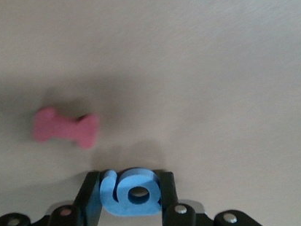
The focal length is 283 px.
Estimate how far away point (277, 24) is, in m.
0.152
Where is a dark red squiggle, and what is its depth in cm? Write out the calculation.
Location: (65, 127)
Edges: (33, 121), (98, 132)
Size in the image = sqrt((98 - 33)**2 + (132 - 121)**2) = 66 px
True size ~ 3.3 cm
Depth = focal length * true size / size in the image = 283 * 3.3 / 66 = 14.2 cm
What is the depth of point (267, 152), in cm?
16.3
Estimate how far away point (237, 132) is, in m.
0.160
